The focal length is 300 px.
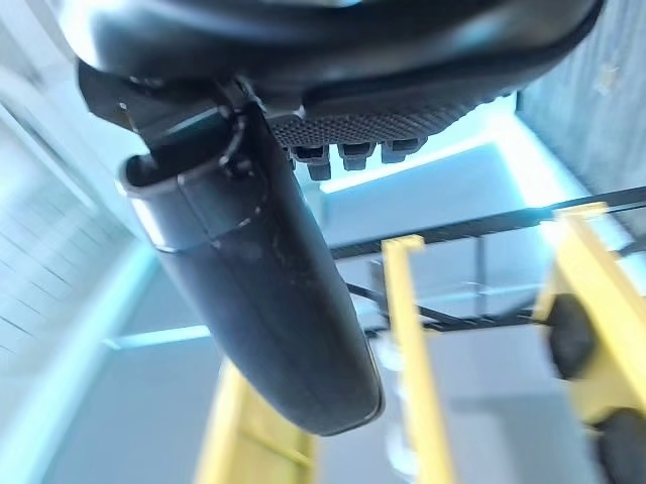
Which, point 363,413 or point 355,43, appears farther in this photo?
point 363,413

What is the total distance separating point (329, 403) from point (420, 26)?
3.06 inches

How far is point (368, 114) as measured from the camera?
0.200 ft

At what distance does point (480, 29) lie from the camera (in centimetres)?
4.5

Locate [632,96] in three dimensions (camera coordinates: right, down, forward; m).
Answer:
(1.131, -0.566, 1.081)

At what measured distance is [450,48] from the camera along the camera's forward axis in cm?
4.7

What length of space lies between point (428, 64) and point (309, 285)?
44mm

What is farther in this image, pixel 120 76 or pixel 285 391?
pixel 285 391

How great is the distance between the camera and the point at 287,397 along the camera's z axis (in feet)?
0.24

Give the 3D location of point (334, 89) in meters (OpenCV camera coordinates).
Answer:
(0.002, -0.028, 0.053)

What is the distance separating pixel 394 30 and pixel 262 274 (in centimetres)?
4.5

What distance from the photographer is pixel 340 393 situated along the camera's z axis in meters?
0.07

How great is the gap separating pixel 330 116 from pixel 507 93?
1.24 inches

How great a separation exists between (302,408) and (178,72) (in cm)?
7.4

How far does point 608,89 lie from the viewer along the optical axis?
3.935 feet

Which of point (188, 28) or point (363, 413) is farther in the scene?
point (363, 413)

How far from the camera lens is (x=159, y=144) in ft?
0.17

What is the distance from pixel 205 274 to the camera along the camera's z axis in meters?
0.06

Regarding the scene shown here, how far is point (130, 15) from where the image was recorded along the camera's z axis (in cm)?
4.3

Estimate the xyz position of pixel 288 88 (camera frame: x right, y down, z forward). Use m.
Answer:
(-0.006, -0.029, 0.053)

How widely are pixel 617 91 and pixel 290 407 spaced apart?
1704mm
